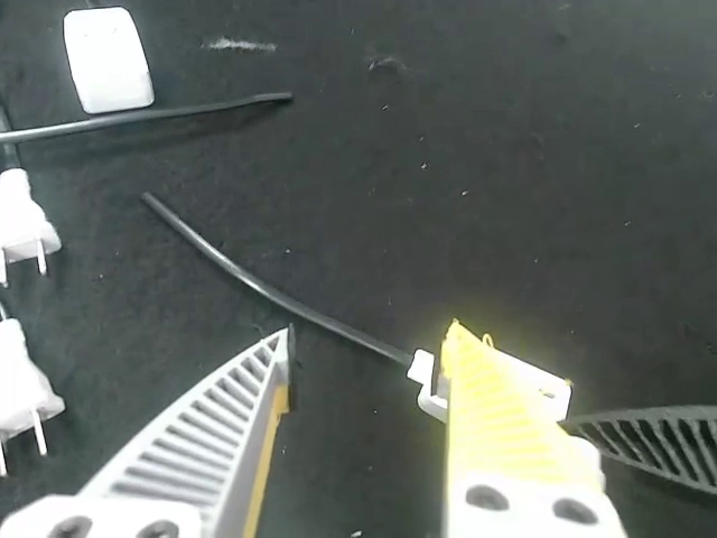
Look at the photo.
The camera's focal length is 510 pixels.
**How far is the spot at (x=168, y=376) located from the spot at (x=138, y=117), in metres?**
0.120 m

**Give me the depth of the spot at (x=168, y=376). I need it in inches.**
7.2 in

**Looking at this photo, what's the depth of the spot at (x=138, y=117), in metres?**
0.231 m

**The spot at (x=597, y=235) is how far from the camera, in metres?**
0.247 m

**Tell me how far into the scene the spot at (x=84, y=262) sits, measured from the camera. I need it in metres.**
0.198 m

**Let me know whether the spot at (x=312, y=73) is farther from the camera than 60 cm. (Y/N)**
N

